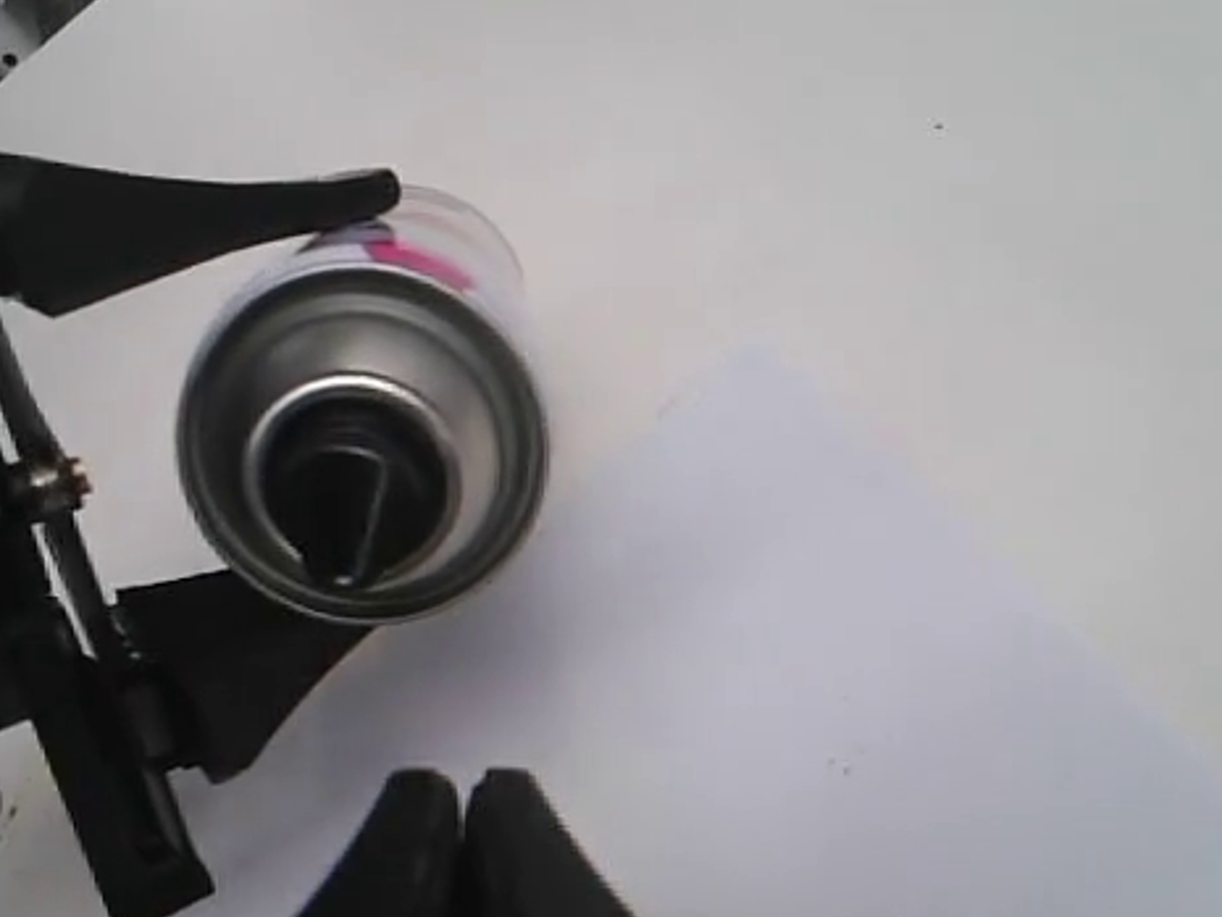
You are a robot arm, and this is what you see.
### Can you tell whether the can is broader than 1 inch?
Yes.

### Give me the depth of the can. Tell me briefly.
Estimated at 7.3 inches.

